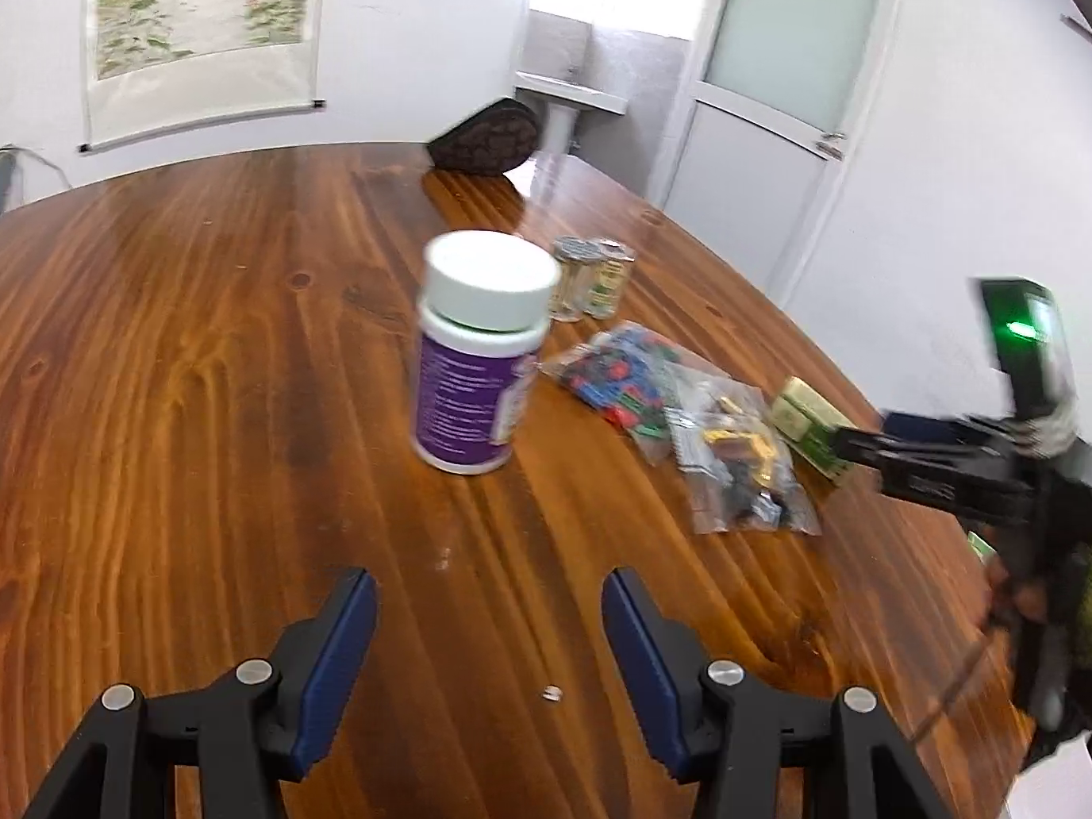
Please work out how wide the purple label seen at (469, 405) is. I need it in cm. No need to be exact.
4 centimetres.
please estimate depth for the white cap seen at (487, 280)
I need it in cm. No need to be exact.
15 centimetres.
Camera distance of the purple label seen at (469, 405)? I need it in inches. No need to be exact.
7 inches.
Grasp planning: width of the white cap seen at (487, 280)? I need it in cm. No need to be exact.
4 centimetres.
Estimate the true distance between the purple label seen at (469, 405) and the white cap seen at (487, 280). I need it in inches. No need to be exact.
2 inches.
